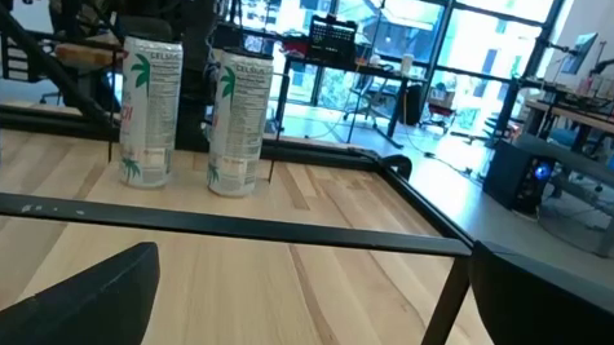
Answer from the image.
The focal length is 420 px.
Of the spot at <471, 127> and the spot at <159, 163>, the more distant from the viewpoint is the spot at <471, 127>.
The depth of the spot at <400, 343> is 36cm.
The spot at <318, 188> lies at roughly 67cm from the camera.
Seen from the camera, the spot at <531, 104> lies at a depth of 335cm.
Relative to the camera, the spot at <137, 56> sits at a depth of 42cm.
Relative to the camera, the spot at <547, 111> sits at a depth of 319cm.
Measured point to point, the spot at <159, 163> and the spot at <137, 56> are 13cm apart.
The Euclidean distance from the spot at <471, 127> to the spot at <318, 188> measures 417cm.
